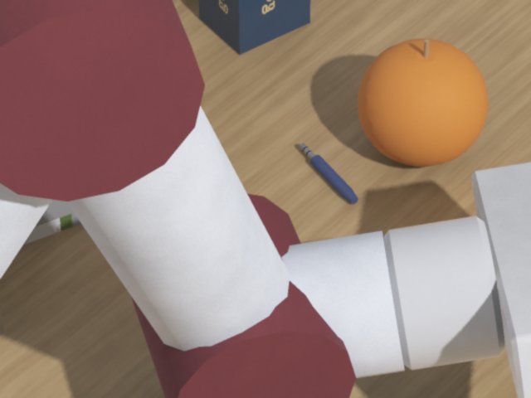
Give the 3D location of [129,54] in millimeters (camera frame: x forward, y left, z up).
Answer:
(658, 44, 47)

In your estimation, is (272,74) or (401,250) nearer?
(401,250)

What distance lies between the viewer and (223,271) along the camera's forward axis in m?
0.804

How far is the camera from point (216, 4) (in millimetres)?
1133

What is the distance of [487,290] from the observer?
861 mm

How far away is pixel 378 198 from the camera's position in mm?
1051

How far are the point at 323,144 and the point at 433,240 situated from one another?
0.712 ft

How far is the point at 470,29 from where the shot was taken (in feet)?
3.780

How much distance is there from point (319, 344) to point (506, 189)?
5.16 inches

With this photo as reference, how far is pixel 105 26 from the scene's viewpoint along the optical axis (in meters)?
0.647

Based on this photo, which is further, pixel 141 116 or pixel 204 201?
pixel 204 201

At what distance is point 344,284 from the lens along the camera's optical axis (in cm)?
86.8

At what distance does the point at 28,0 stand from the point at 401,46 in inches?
16.79

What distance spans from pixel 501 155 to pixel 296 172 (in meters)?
0.110

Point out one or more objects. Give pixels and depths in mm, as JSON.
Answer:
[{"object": "plug", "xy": [330, 175], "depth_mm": 1055}]

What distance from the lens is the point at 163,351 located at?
0.869m

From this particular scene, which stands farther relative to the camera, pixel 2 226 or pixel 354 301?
pixel 354 301

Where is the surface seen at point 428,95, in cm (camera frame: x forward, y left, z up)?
(102.5, -8.2, 5.2)
